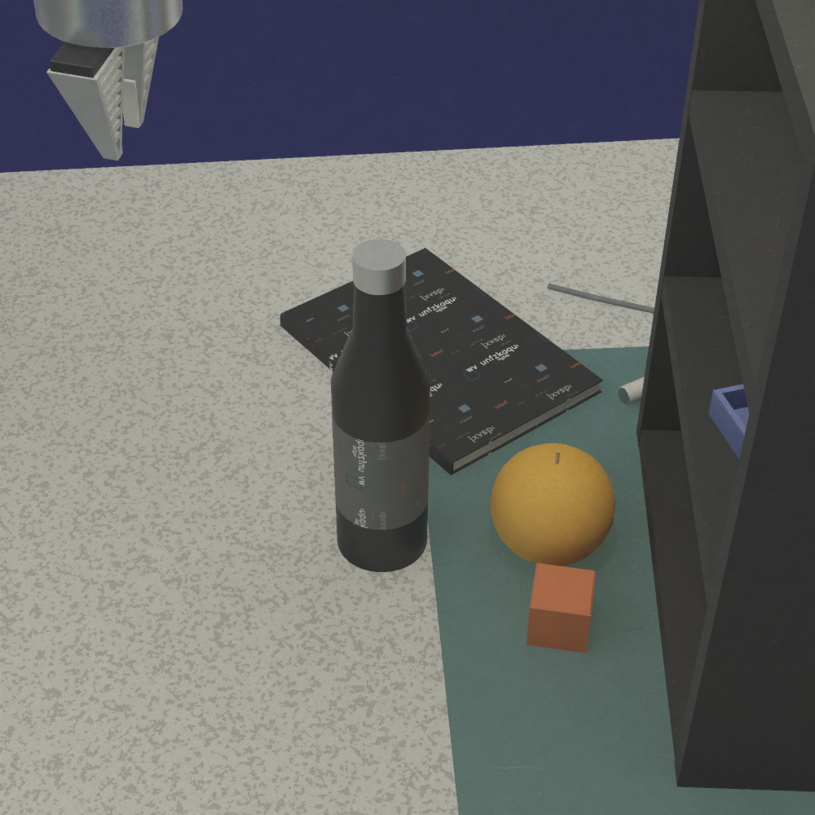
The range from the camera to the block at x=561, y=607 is 87.6cm.
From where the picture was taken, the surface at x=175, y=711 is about 86.4cm away.
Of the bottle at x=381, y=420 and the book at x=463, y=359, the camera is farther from the book.
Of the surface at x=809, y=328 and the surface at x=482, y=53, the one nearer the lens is the surface at x=809, y=328.
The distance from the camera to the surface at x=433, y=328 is 111.5cm.
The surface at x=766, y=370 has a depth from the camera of 62.6cm.
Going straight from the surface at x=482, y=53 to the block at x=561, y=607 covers 244.6cm.
